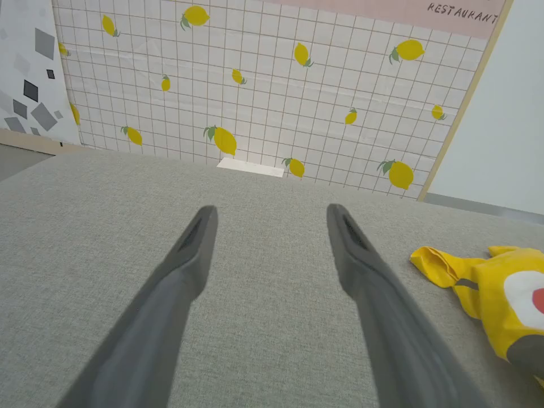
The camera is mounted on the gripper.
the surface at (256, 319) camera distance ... 21.0 centimeters.
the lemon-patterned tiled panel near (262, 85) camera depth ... 81.4 centimeters.
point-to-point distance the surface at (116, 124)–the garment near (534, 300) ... 110.9 centimeters.
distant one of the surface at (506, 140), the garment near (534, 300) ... The surface at (506, 140).
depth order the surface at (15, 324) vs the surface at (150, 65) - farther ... The surface at (150, 65).
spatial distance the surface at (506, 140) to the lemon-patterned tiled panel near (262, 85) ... 85.7 centimeters.
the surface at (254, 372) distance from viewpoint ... 18.0 centimeters.
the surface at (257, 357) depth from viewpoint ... 18.7 centimeters.
